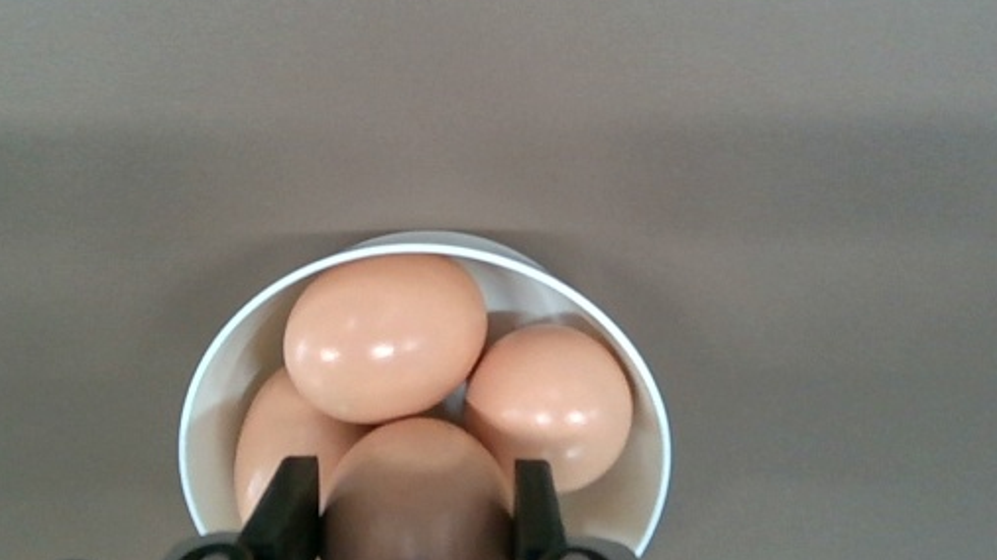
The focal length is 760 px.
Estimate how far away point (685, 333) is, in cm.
22.1
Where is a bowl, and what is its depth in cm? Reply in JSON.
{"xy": [618, 507], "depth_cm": 19.9}
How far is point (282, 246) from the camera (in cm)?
21.5
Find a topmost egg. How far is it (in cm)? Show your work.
Location: (388, 331)
Edge pixels: (285, 362), (487, 312)
Apparent span = √((487 − 285)² + (362 − 312)²) = 208 px
Actual span ≈ 5.2 cm
Depth = focal length × actual span ÷ apparent span = 760 × 5.2 ÷ 208 = 19.0 cm
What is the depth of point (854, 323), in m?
0.219
